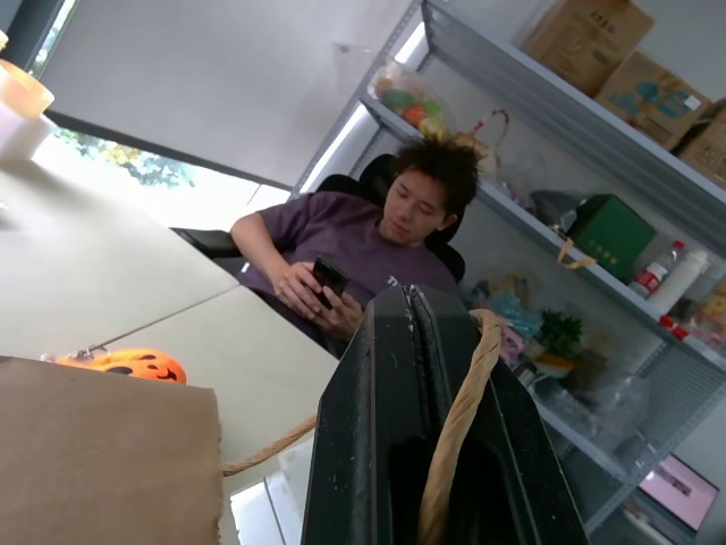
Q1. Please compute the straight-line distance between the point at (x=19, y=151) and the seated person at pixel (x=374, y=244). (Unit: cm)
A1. 76.7

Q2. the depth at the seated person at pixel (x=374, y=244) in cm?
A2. 114.8

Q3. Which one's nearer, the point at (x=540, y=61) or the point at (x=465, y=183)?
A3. point at (x=465, y=183)

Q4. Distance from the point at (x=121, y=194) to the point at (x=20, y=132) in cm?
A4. 17.3

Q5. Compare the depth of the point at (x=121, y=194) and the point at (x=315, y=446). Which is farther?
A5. point at (x=121, y=194)

